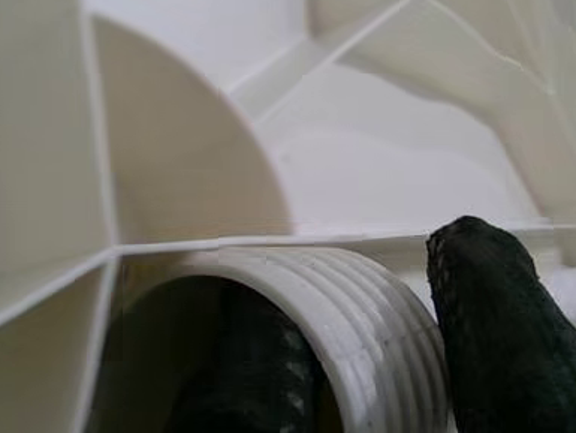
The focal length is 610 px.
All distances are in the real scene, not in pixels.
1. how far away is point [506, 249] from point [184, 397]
approx. 1.8 inches
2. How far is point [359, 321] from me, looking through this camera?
approx. 2.9 inches
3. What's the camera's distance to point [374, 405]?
approx. 2.6 inches
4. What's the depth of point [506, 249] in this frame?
approx. 3.1 inches
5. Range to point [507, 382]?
approx. 2.4 inches
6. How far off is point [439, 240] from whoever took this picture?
approx. 3.4 inches
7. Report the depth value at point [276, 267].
approx. 2.9 inches
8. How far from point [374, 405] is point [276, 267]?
approx. 0.8 inches
